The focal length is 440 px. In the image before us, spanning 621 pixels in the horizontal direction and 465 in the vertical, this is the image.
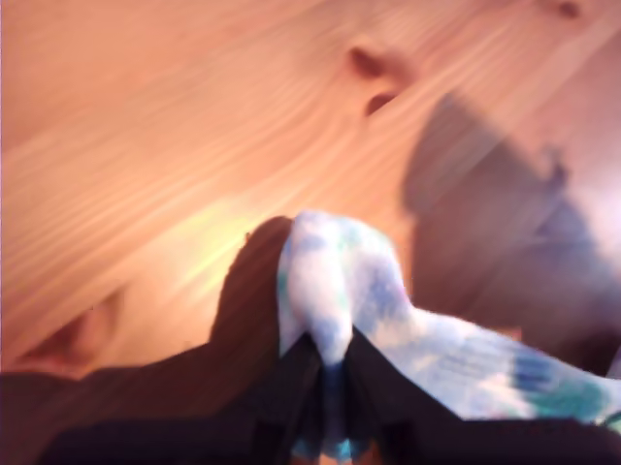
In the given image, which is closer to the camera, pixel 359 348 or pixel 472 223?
pixel 359 348

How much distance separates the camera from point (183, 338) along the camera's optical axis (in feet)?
0.434

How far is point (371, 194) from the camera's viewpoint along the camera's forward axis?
0.566ft

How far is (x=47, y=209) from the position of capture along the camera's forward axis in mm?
119

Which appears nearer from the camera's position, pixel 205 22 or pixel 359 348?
pixel 359 348

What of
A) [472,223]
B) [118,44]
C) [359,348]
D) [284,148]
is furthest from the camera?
[472,223]

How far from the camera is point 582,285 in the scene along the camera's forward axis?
0.768 ft

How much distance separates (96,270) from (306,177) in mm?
74

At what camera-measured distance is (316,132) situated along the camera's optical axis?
163mm

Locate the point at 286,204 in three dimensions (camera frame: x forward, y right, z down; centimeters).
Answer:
(15.4, -1.2, -1.3)

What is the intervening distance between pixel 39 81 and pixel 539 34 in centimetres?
24.0

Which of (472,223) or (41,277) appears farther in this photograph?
(472,223)

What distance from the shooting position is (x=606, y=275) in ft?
0.807

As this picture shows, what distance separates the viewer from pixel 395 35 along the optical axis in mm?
188

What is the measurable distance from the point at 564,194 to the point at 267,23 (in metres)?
0.176

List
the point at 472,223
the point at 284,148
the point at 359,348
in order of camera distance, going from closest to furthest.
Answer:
the point at 359,348
the point at 284,148
the point at 472,223

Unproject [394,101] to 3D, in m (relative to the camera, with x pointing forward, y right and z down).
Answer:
(0.184, 0.031, -0.059)

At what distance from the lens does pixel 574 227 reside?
236mm

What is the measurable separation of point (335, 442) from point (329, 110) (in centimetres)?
11.5

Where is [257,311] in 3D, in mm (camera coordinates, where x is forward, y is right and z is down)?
(144, -21, 23)

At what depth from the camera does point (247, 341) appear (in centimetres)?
14.2

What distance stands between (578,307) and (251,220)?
0.183 m

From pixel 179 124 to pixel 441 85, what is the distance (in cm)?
12.1
